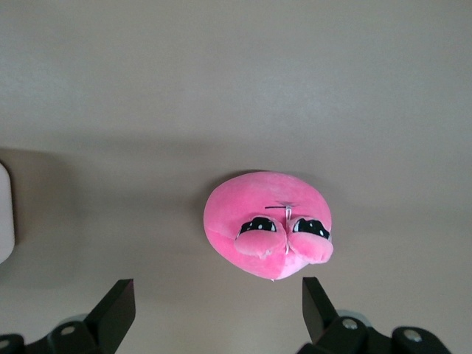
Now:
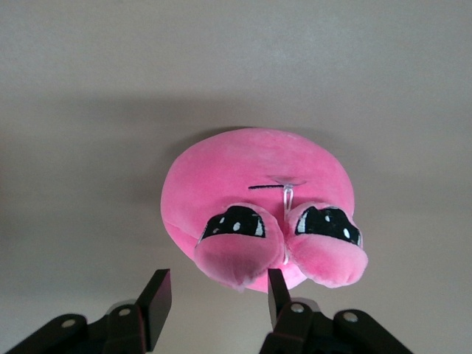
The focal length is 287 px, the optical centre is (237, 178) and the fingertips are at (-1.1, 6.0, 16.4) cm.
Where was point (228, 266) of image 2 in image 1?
[257, 245]
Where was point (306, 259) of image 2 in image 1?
[298, 245]
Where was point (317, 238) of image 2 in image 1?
[304, 234]
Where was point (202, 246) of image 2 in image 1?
[241, 237]
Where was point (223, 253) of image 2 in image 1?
[254, 239]
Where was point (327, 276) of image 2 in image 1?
[310, 255]
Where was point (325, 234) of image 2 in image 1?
[309, 232]
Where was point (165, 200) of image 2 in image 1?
[209, 216]
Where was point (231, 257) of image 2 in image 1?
[258, 240]
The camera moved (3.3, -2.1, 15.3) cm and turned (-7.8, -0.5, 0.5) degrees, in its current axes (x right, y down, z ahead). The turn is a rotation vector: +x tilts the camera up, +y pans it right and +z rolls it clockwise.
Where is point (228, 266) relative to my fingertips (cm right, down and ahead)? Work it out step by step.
Same point in image 1: (257, 245)
Lens distortion: small
Corrected for the turn = (257, 245) rotated by (7.8, 0.5, -0.5) degrees = (259, 205)
Disparity in y = 205 - 266 = -61 px
Pixels from centre = 205 - 178 = 27 px
Depth = (focal length * move down - pixels from centre * move ahead) / disparity = (287 * (-2.1) - 27 * 15.3) / (-61) = (-602.7 - 413.1) / (-61) = -1015.8 / (-61) = 16.7 cm
Right of the camera = (x - centre x) * depth / focal length = (228 - 237) * 16.7 / 287 = -0.5 cm
Down from the camera = (y - centre y) * depth / focal length = (266 - 178) * 16.7 / 287 = 5.1 cm
Offset = (right, down, depth) - fingertips = (-0.5, 5.1, 16.7) - (-1.1, 6.0, 16.4) = (0.6, -0.9, 0.3) cm
Between the fingers? yes
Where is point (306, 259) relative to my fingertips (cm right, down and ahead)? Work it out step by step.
Same point in image 1: (298, 245)
Lens distortion: small
Corrected for the turn = (298, 245) rotated by (7.8, 0.5, -0.5) degrees = (300, 204)
Disparity in y = 204 - 259 = -55 px
Pixels from centre = 204 - 178 = 26 px
Depth = (focal length * move down - pixels from centre * move ahead) / disparity = (287 * (-2.1) - 26 * 15.3) / (-55) = (-602.7 - 397.8) / (-55) = -1000.5 / (-55) = 18.2 cm
Right of the camera = (x - centre x) * depth / focal length = (306 - 237) * 18.2 / 287 = 4.4 cm
Down from the camera = (y - centre y) * depth / focal length = (259 - 178) * 18.2 / 287 = 5.1 cm
Offset = (right, down, depth) - fingertips = (4.4, 5.1, 18.2) - (-1.1, 6.0, 16.4) = (5.5, -0.9, 1.8) cm
Between the fingers? no
